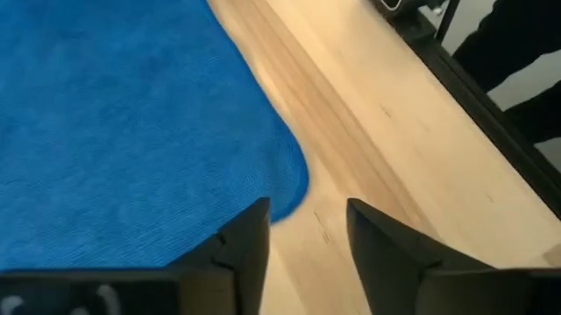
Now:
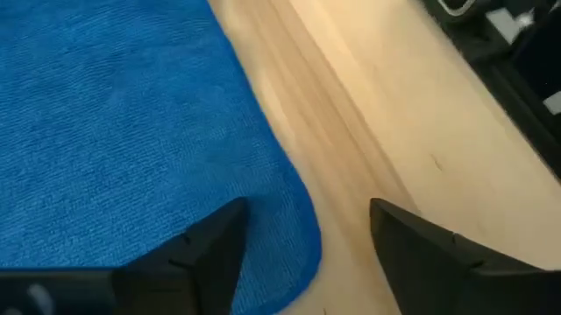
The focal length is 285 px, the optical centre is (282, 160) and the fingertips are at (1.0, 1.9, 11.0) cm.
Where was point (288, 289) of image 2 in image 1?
[287, 204]
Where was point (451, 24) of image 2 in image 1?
[393, 18]
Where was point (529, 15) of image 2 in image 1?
[439, 7]
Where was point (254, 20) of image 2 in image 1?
[247, 22]
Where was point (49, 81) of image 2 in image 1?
[107, 79]
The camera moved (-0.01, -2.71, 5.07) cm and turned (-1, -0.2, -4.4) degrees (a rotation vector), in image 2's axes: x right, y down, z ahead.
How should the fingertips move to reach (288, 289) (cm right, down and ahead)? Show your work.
Same point in image 1: (287, 204)
Lens distortion: small
Without the rotation = (287, 204) rotated by (1, 0.2, 4.4) degrees = (285, 199)
Disparity in y = 199 - 289 = -90 px
Pixels from centre = 199 - 160 = 39 px
Depth = (focal length * move down - pixels from centre * move ahead) / disparity = (285 * (-2.71) - 39 * 5.07) / (-90) = (-772.35 - 197.73) / (-90) = -970.08 / (-90) = 10.8 cm
Right of the camera = (x - centre x) * depth / focal length = (288 - 282) * 10.8 / 285 = 0.2 cm
Down from the camera = (y - centre y) * depth / focal length = (289 - 160) * 10.8 / 285 = 4.9 cm
Offset = (right, down, depth) - fingertips = (0.2, 4.9, 10.8) - (1.0, 1.9, 11.0) = (-0.8, 3.0, -0.2) cm
Between the fingers? no
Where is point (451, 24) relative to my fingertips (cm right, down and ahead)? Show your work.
Same point in image 1: (393, 18)
Lens distortion: small
Without the rotation = (393, 18) rotated by (1, 0.2, 4.4) degrees = (406, 21)
Disparity in x = 406 - 451 = -45 px
Pixels from centre = 406 - 282 = 124 px
Depth = (focal length * move right - pixels from centre * move ahead) / disparity = (285 * (-0.01) - 124 * 5.07) / (-45) = (-2.85 - 628.68) / (-45) = -631.53 / (-45) = 14.0 cm
Right of the camera ~ 8.4 cm
Down from the camera ~ -6.8 cm
Offset = (right, down, depth) - fingertips = (8.4, -6.8, 14.0) - (1.0, 1.9, 11.0) = (7.4, -8.7, 3.0) cm
Between the fingers? no
